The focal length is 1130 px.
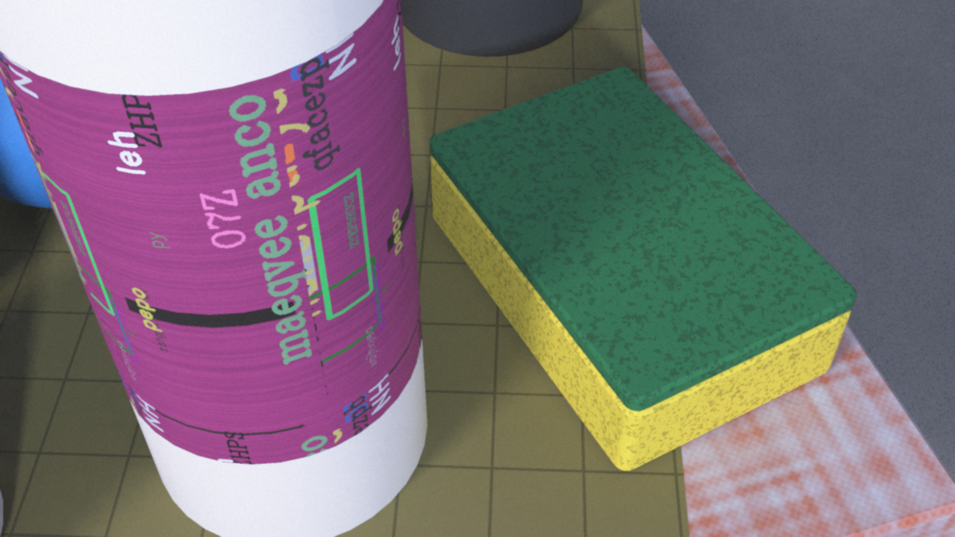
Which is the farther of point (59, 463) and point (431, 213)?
point (431, 213)

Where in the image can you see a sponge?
[636,263]

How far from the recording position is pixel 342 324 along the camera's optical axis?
238mm

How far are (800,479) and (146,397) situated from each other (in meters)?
0.173

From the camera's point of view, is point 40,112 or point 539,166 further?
point 539,166

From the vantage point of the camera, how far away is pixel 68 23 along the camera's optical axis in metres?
0.172

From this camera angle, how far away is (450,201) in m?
0.348

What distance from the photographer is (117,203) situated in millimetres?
202

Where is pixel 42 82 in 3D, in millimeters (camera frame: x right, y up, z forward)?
(-71, 31, 185)

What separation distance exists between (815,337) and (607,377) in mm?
62

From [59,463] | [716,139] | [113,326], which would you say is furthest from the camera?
[716,139]

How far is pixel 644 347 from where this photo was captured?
0.957 ft

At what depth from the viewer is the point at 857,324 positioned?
115.0cm

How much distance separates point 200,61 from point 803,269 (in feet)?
0.624

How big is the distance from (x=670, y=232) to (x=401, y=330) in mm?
96

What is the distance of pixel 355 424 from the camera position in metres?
0.265

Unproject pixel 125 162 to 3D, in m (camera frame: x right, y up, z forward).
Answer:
(-0.060, 0.018, 0.193)

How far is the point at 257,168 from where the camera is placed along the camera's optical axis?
0.645 feet
